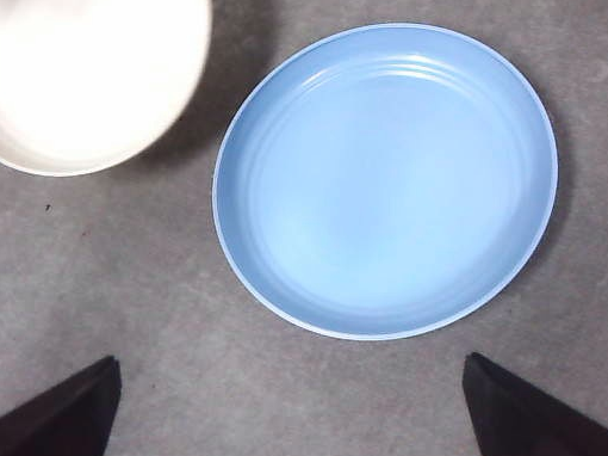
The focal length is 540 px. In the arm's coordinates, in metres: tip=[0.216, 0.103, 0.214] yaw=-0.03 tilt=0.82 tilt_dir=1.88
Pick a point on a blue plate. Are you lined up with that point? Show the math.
Blue plate: at (386, 172)
Spot straight below the gripper: (409, 426)
Offset right in the picture ~ -0.001 m
Offset up in the picture ~ 0.150 m
Picture right, in the arm's axes = (cos(yaw), sin(yaw)) = (cos(-0.03), sin(-0.03)) = (1.000, -0.030)
Picture up, in the arm's axes = (-sin(yaw), cos(yaw)) = (0.030, 1.000)
Move = offset right * picture right + offset up * picture up = -0.001 * (1.000, -0.030) + 0.150 * (0.030, 1.000) = (0.003, 0.150) m
Goal = tip + move = (0.216, 0.103) + (0.003, 0.150) = (0.219, 0.253) m
Length of the move = sqrt(0.003**2 + 0.150**2) = 0.150 m
Lined up (within 0.02 m)? 0.150 >= 0.02, so no
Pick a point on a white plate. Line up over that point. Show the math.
White plate: at (69, 60)
Spot straight below the gripper: (409, 426)
Offset right in the picture ~ -0.220 m
Offset up in the picture ~ 0.256 m
Picture right, in the arm's axes = (cos(yaw), sin(yaw)) = (cos(-0.03), sin(-0.03)) = (1.000, -0.030)
Picture up, in the arm's axes = (-sin(yaw), cos(yaw)) = (0.030, 1.000)
Move = offset right * picture right + offset up * picture up = -0.220 * (1.000, -0.030) + 0.256 * (0.030, 1.000) = (-0.212, 0.263) m
Goal = tip + move = (0.216, 0.103) + (-0.212, 0.263) = (0.004, 0.366) m
Length of the move = sqrt((-0.212)**2 + 0.263**2) = 0.338 m
Lined up already (within 0.02 m)? 0.338 >= 0.02, so no
